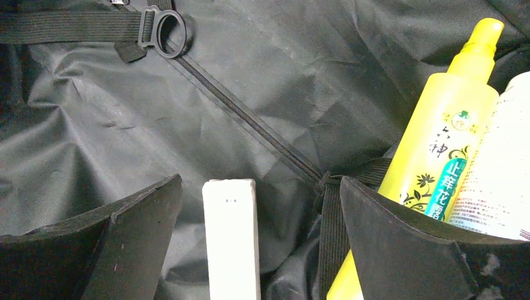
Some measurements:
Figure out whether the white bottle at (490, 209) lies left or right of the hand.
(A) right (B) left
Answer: A
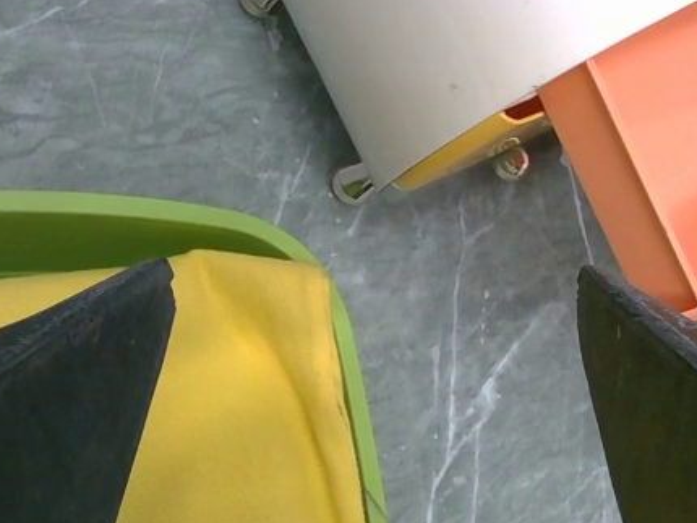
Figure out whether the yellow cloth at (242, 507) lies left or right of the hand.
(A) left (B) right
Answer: A
